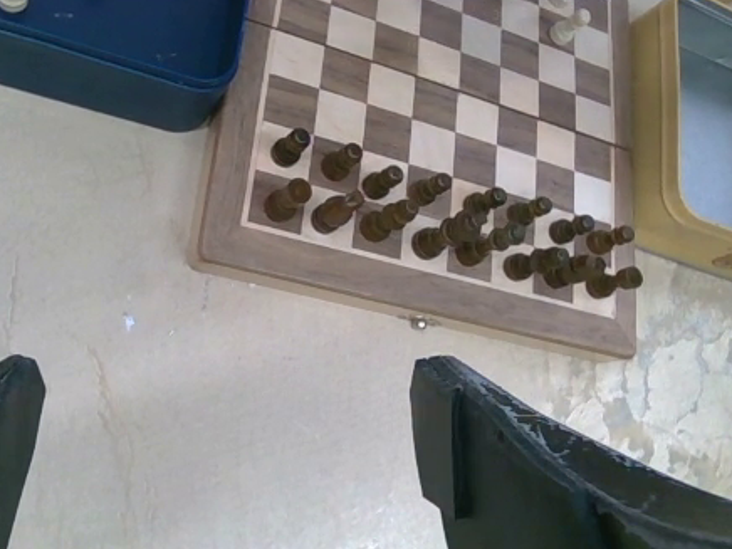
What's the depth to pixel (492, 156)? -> 46.2 cm
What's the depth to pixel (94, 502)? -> 33.5 cm
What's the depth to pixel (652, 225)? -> 50.9 cm
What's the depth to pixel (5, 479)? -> 12.1 cm
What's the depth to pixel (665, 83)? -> 51.3 cm
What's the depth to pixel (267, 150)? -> 39.0 cm
